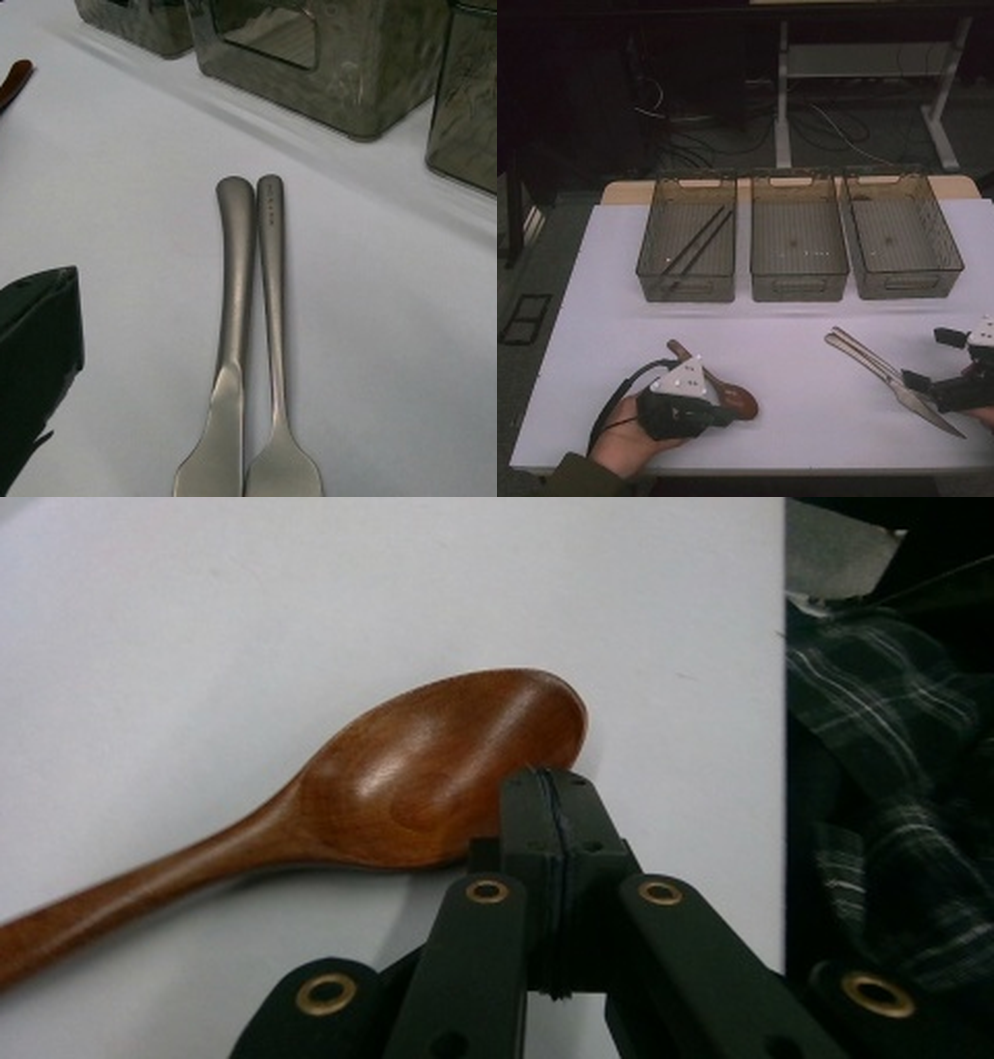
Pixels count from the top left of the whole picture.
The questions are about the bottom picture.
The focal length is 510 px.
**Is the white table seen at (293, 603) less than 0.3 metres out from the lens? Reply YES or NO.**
YES.

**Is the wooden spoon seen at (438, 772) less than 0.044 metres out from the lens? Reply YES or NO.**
NO.

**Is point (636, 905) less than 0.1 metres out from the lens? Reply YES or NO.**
YES.

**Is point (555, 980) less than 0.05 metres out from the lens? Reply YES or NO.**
NO.

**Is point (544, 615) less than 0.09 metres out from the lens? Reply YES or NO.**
NO.

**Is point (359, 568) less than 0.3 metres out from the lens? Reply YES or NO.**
YES.

